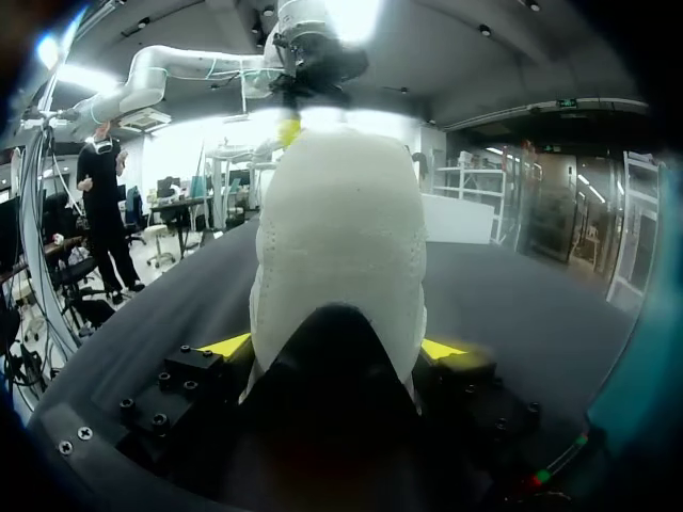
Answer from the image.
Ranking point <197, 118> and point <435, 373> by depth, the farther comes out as point <197, 118>.
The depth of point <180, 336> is 5.3 inches.
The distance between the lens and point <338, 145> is 3.1 inches.
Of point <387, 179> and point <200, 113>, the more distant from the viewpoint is point <200, 113>.
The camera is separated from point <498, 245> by 18.7 inches.
